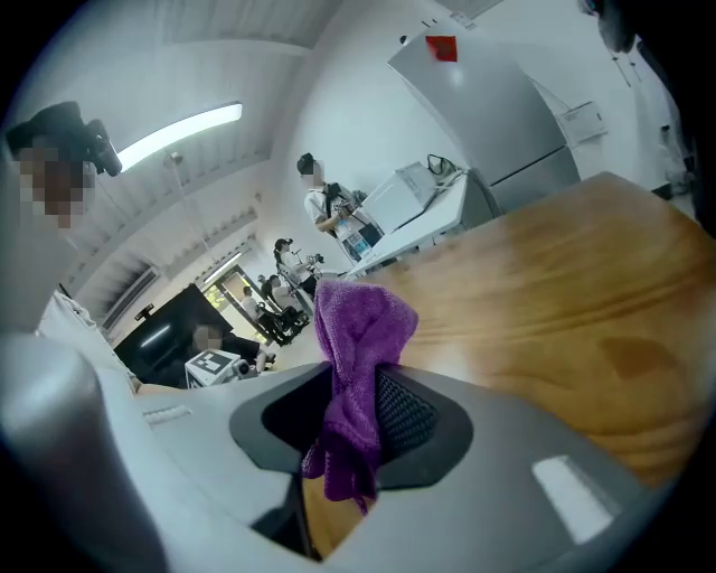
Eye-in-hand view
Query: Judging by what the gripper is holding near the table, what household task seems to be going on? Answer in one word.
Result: Wiping
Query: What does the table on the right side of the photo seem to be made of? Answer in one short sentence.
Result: It seems to be made of wood.
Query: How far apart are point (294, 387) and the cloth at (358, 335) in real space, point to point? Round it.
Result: Estimated: 5 cm.
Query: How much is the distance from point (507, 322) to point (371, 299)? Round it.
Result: Roughly 18 cm.
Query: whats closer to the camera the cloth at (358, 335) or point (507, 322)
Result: Going with the cloth at (358, 335).
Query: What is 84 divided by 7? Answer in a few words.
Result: It is 12
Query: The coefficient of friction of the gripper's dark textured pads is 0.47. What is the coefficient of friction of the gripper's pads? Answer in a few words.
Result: 0.47
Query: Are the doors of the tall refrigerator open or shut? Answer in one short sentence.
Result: The refrigerator doors are shut.
